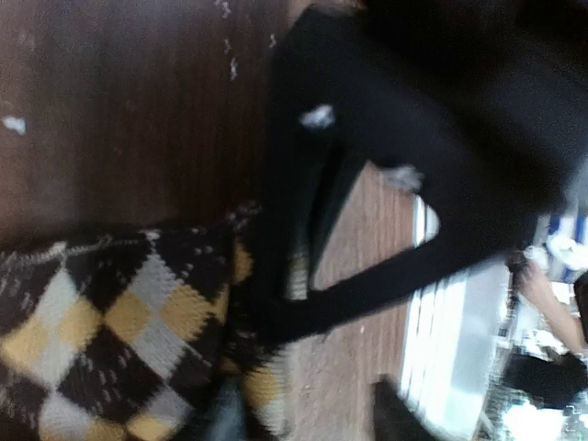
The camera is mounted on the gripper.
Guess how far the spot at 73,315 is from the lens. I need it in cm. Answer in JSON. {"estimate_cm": 6.0}
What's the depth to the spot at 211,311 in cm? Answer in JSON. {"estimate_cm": 8.1}
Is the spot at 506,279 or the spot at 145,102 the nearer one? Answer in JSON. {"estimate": "spot at 145,102"}
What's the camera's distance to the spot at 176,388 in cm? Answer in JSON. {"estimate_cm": 7.5}
